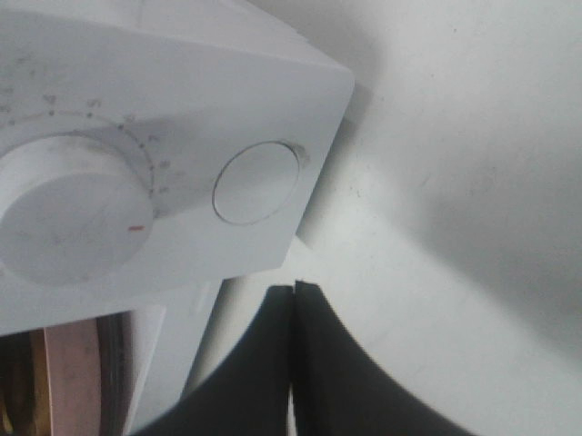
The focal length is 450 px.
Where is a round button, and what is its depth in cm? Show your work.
Pixel: (256, 182)
Edge pixels: (217, 212), (295, 154)
Apparent size = sqrt((295 - 217)**2 + (212 - 154)**2) = 97 px
Actual size ~ 3.5 cm
Distance from the camera = focal length * actual size / apparent size = 450 * 3.5 / 97 = 16.2 cm
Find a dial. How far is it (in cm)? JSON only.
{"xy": [68, 219], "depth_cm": 11.2}
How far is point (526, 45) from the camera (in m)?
0.134
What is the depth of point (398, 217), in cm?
17.1
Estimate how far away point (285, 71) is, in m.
0.144
